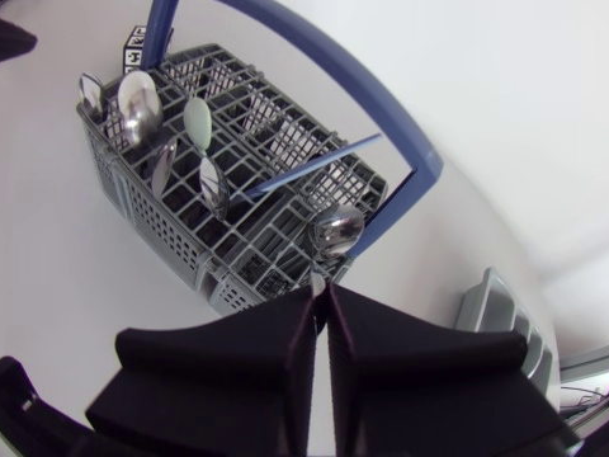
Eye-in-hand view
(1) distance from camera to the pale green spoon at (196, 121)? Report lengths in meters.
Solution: About 0.135 meters from the camera.
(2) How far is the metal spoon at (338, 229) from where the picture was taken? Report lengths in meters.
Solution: About 0.166 meters.
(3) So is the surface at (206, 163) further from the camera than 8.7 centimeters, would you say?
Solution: yes
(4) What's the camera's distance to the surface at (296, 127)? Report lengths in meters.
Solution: It's roughly 0.221 meters from the lens.
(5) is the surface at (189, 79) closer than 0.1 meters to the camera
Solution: no
